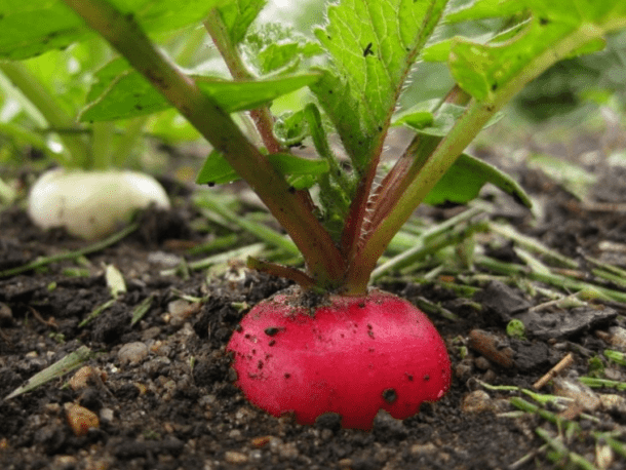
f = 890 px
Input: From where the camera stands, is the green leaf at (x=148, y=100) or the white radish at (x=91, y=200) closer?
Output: The green leaf.
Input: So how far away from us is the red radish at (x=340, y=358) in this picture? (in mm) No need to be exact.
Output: 141 mm.
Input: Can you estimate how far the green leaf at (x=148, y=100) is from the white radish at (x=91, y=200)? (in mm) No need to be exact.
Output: 104 mm.
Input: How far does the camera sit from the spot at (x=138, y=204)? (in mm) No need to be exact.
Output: 242 mm.
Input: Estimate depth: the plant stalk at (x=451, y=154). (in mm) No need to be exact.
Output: 144 mm.
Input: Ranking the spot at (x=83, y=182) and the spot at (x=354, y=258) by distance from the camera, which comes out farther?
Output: The spot at (x=83, y=182).
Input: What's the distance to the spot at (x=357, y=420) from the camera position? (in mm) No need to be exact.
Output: 143 mm.
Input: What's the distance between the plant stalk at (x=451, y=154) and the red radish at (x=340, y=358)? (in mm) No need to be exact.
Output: 38 mm.
